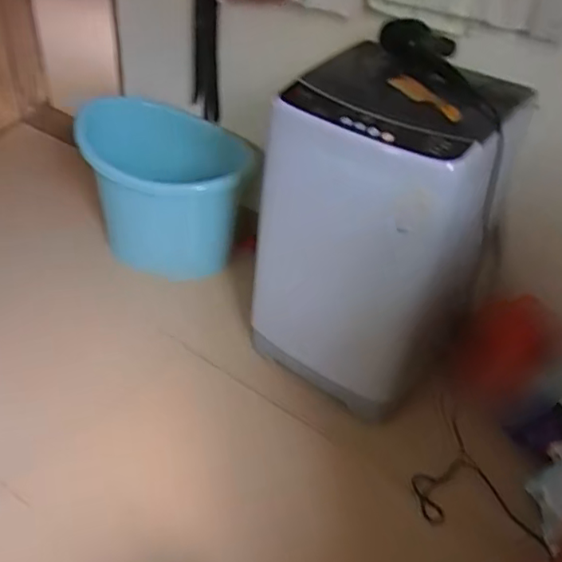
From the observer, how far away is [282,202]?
150.5cm

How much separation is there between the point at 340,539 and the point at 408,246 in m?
0.739

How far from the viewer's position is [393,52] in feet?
4.554

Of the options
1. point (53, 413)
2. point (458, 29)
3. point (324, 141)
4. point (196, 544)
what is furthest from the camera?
point (53, 413)

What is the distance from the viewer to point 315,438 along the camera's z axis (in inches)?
63.02

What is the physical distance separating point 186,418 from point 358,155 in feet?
3.337

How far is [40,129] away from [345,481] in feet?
6.992

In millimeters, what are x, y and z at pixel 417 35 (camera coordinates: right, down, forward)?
(326, -587, 1381)

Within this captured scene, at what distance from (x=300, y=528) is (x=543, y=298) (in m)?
0.910

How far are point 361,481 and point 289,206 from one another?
0.737 m

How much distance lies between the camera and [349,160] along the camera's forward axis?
4.124 feet

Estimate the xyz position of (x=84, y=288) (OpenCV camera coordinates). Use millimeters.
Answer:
(-720, 26, 2112)

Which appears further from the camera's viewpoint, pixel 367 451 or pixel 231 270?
pixel 231 270

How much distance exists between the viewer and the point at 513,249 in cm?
161.7

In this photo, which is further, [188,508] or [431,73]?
[188,508]

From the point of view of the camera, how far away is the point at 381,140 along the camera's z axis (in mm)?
1176

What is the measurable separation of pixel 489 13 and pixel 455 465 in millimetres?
1076

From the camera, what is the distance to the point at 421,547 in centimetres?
133.5

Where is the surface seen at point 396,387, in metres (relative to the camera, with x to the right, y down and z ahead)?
(0.312, 0.286, 1.559)

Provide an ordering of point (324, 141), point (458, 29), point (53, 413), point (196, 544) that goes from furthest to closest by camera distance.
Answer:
point (53, 413), point (196, 544), point (458, 29), point (324, 141)

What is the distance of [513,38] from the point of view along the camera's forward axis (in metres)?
1.371

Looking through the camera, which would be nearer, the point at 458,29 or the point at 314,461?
the point at 458,29

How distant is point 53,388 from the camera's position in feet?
6.322
